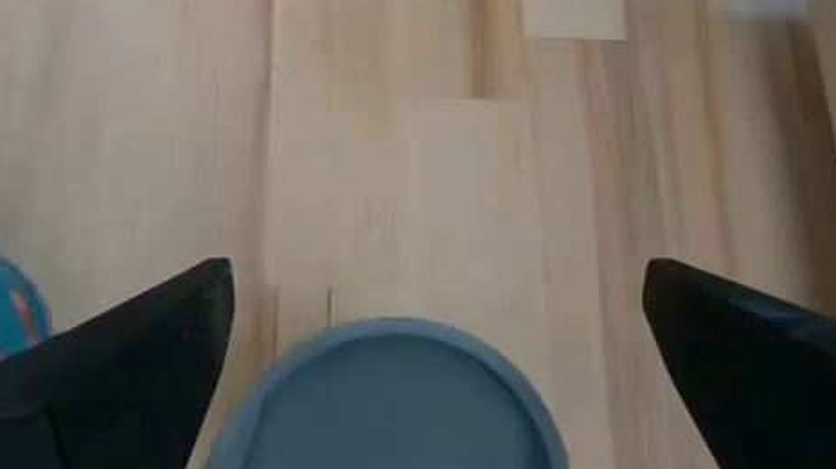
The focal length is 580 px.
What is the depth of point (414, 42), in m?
0.212
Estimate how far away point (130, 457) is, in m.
0.072
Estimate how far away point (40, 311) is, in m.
0.167
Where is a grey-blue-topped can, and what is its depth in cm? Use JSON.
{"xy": [396, 410], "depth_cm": 10.5}
